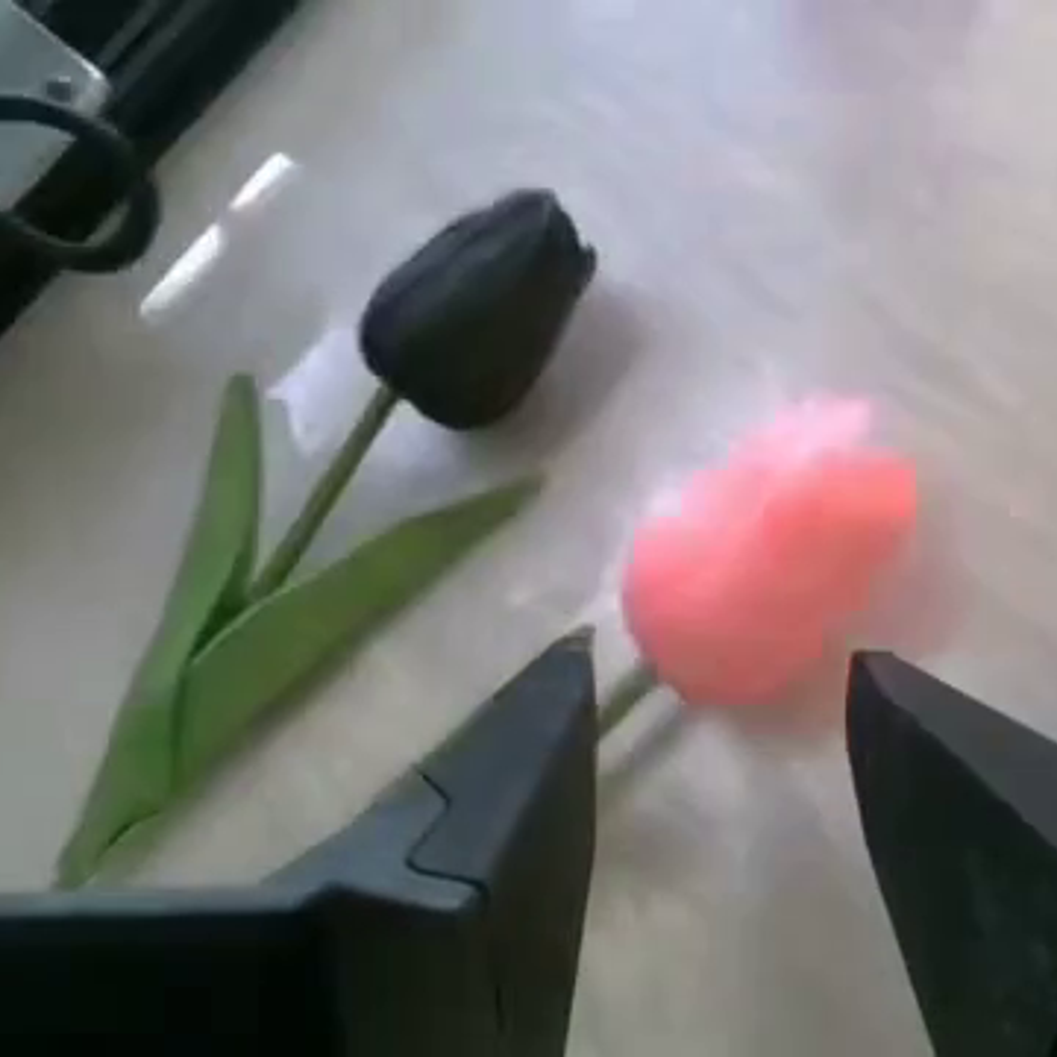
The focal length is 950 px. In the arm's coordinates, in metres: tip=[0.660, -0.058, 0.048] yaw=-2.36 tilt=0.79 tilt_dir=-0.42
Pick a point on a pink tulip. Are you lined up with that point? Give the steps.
Pink tulip: pixel (767, 550)
Going straight down, the gripper lands at: (815, 740)
Error right in the picture ≈ -0.001 m
Error up in the picture ≈ 0.023 m
Picture right, in the arm's axes = (cos(yaw), sin(yaw)) = (cos(-2.36), sin(-2.36)) = (-0.710, -0.704)
Picture up, in the arm's axes = (-sin(yaw), cos(yaw)) = (0.704, -0.710)
Move = error right * picture right + error up * picture up = -0.001 * (-0.710, -0.704) + 0.023 * (0.704, -0.710) = (0.017, -0.016) m
Goal = tip + move = (0.660, -0.058) + (0.017, -0.016) = (0.677, -0.074) m
Length of the move = sqrt(0.017^2 + (-0.016)^2) = 0.023 m
Lined up (within 0.02 m)? 0.023 >= 0.02, so no
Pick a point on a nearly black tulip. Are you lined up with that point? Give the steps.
Nearly black tulip: pixel (477, 309)
Going straight down, the gripper lands at: (815, 740)
Error right in the picture ≈ -0.048 m
Error up in the picture ≈ 0.070 m
Picture right, in the arm's axes = (cos(yaw), sin(yaw)) = (cos(-2.36), sin(-2.36)) = (-0.710, -0.704)
Picture up, in the arm's axes = (-sin(yaw), cos(yaw)) = (0.704, -0.710)
Move = error right * picture right + error up * picture up = -0.048 * (-0.710, -0.704) + 0.070 * (0.704, -0.710) = (0.083, -0.016) m
Goal = tip + move = (0.660, -0.058) + (0.083, -0.016) = (0.743, -0.074) m
Length of the move = sqrt(0.083^2 + (-0.016)^2) = 0.085 m
Lined up (within 0.02 m)? 0.085 >= 0.02, so no
